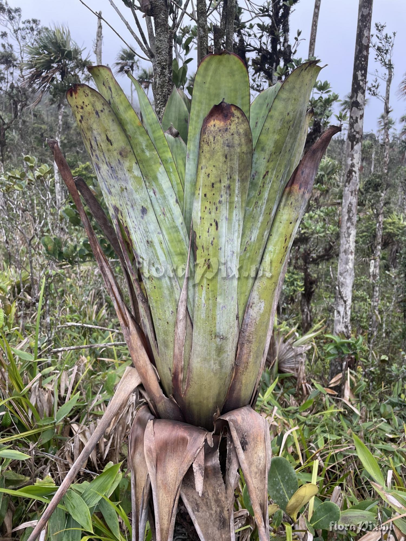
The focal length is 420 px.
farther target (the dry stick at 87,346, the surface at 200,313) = The dry stick at 87,346
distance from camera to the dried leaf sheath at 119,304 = 82.9 centimetres
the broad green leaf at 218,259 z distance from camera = 74.4 centimetres
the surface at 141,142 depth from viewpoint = 76.3 centimetres
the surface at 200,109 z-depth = 76.9 centimetres
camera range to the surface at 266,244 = 80.5 centimetres
